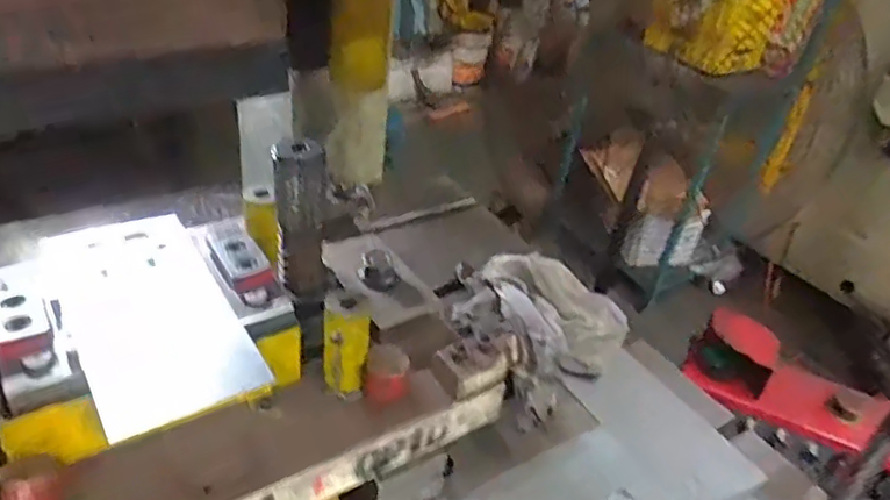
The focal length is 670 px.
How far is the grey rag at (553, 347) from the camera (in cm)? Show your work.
Endpoints: (456, 265), (551, 416)
Physical span ≈ 23.4 cm
Apparent span = √((551 - 456)² + (416 - 265)²) = 178 px
Depth = focal length · physical span / apparent span = 670 · 23.4 / 178 = 88.1 cm
